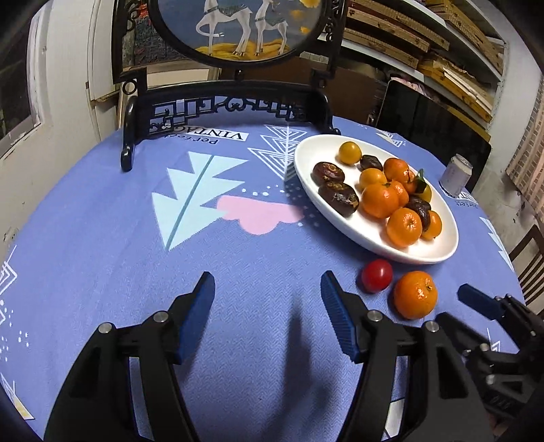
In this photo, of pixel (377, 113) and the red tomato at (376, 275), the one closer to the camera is the red tomato at (376, 275).
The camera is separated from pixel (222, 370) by 10.9 cm.
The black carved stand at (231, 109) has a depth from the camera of 32.5 cm.
